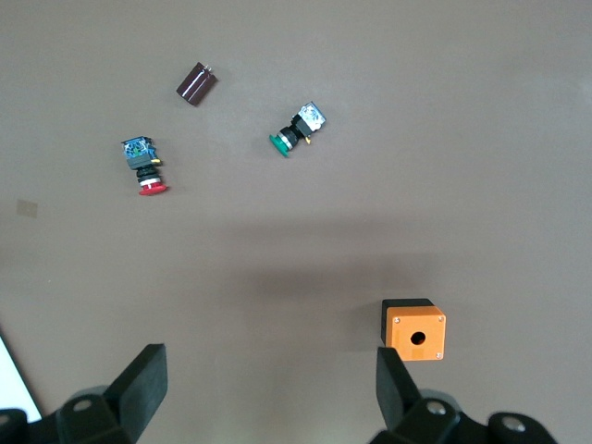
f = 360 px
the red button seen at (143, 166) lateral offset from jaws: left by 204 mm
the red button seen at (143, 166) offset above or below gripper aim (wrist camera): up by 99 mm
forward reach from the fingertips to the red button seen at (143, 166): 355 mm
